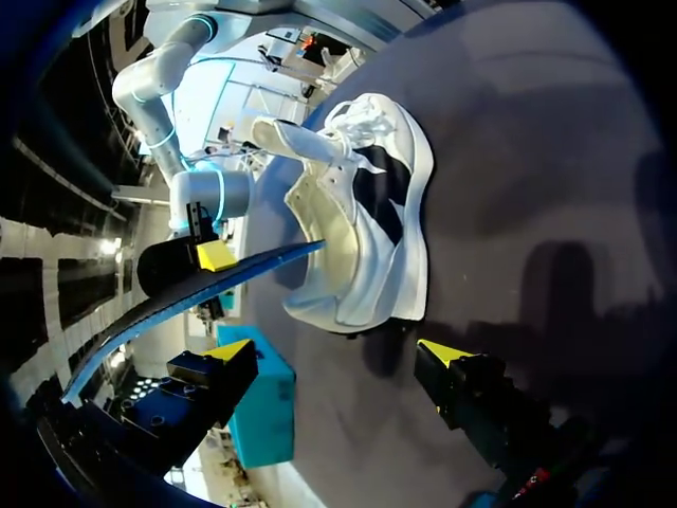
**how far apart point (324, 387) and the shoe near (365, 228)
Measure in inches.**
Looks like 11.4 inches.

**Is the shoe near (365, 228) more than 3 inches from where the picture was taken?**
yes

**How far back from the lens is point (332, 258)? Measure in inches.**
About 7.9 inches from the camera.

